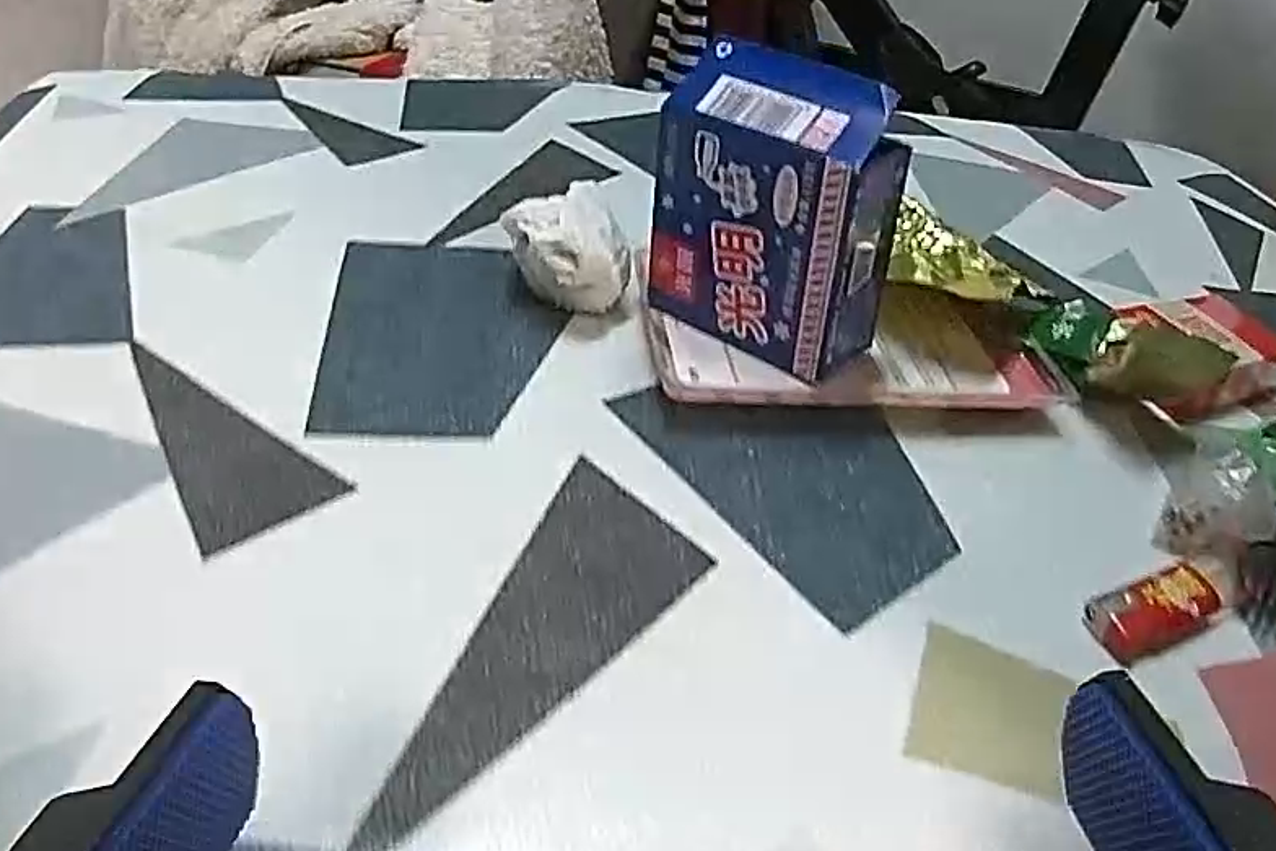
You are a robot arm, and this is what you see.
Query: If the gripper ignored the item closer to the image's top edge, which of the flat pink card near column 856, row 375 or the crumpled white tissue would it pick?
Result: the flat pink card
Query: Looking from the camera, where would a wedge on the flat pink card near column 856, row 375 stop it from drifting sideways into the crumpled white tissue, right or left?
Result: left
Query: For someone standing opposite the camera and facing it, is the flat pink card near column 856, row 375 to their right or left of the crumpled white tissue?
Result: left
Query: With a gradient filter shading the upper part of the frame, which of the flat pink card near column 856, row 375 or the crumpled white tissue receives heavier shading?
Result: the crumpled white tissue
